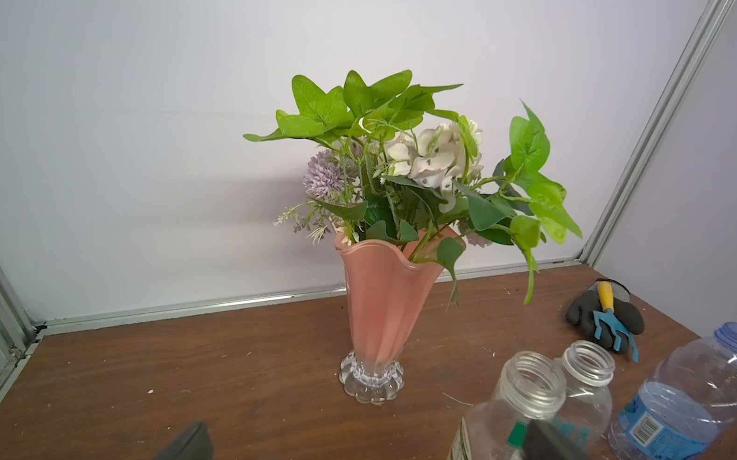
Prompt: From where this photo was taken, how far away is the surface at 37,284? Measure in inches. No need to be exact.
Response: About 18 in.

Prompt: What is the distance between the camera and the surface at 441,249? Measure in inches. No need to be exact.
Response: About 10 in.

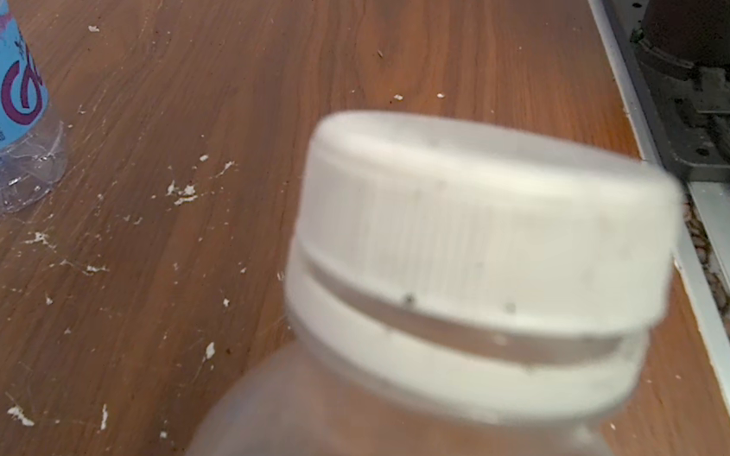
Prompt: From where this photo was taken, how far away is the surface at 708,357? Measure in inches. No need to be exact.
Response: About 9 in.

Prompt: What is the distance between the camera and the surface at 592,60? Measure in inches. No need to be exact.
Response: About 14 in.

